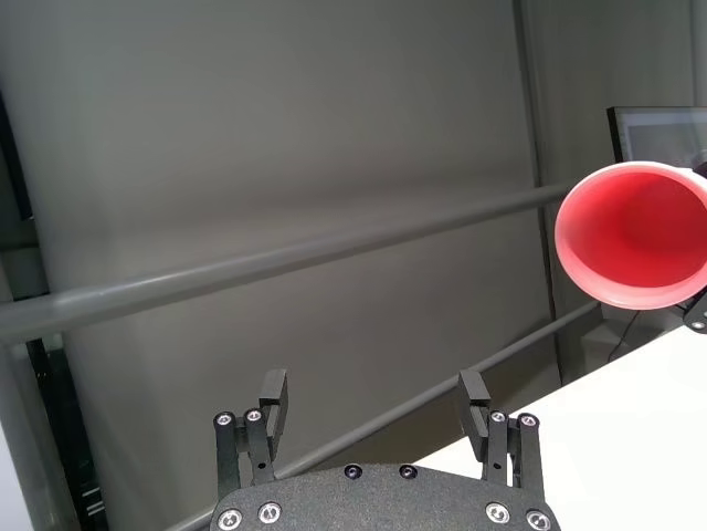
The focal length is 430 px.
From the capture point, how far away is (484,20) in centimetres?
124.6

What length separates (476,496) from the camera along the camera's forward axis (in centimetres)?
10.4

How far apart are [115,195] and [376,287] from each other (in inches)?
22.49

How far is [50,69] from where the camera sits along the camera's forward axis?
0.67m

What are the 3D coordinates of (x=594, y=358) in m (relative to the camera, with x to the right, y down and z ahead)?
(0.647, 0.248, 1.134)

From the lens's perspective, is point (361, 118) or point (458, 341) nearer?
point (361, 118)

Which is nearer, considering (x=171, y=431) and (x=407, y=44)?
(x=171, y=431)

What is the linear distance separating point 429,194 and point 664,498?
855 millimetres

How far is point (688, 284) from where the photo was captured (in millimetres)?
188

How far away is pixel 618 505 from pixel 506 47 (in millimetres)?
1295

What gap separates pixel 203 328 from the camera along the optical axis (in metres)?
0.80

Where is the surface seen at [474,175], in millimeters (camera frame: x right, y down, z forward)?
(355, -255, 1234)

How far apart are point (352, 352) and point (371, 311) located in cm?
10.4

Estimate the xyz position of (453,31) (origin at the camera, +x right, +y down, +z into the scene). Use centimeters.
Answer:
(28.4, -63.8, 117.7)

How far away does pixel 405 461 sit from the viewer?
43.41 inches

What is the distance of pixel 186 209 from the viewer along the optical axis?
30.97 inches

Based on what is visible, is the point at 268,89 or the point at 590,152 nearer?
the point at 268,89

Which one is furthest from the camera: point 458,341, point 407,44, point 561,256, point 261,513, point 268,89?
point 458,341

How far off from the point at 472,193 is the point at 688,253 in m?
1.04

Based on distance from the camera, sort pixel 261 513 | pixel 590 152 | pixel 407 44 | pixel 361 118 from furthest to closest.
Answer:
pixel 590 152 → pixel 407 44 → pixel 361 118 → pixel 261 513

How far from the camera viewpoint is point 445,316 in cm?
116.0

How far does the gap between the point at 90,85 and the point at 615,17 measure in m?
1.89

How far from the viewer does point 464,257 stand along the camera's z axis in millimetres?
1198
